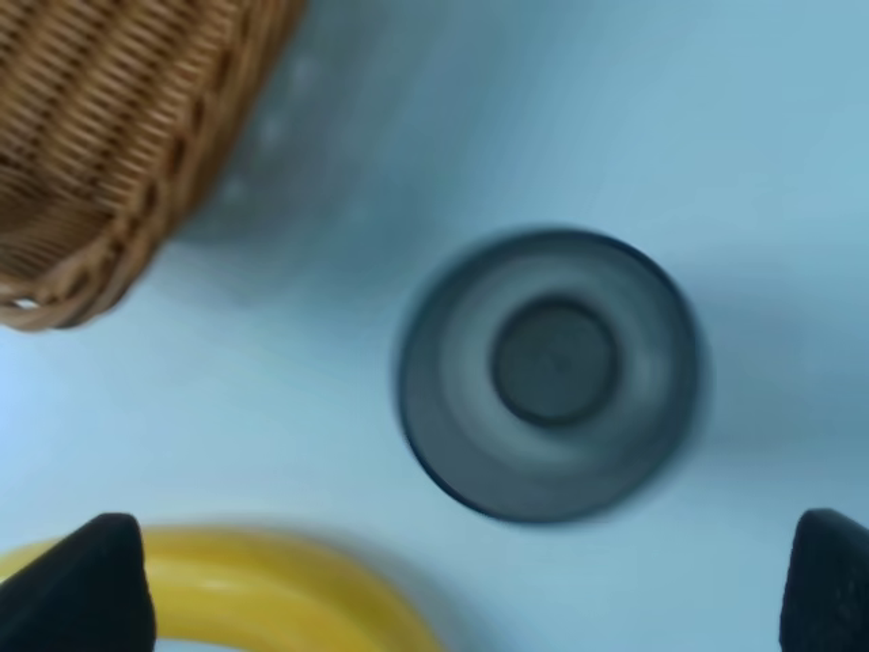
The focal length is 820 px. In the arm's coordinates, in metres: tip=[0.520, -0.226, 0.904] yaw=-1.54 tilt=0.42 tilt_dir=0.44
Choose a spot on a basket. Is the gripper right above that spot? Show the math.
Basket: at (128, 95)
Spot straight below the gripper: (515, 405)
Error right in the picture ~ -0.137 m
Error up in the picture ~ 0.109 m
Picture right, in the arm's axes = (cos(yaw), sin(yaw)) = (cos(-1.54), sin(-1.54)) = (0.031, -1.000)
Picture up, in the arm's axes = (-sin(yaw), cos(yaw)) = (1.000, 0.031)
Move = error right * picture right + error up * picture up = -0.137 * (0.031, -1.000) + 0.109 * (1.000, 0.031) = (0.105, 0.140) m
Target = tip + move = (0.520, -0.226) + (0.105, 0.140) = (0.625, -0.086) m
Length of the move = sqrt(0.105**2 + 0.140**2) = 0.175 m
Lined up (within 0.02 m)? 0.175 >= 0.02, so no
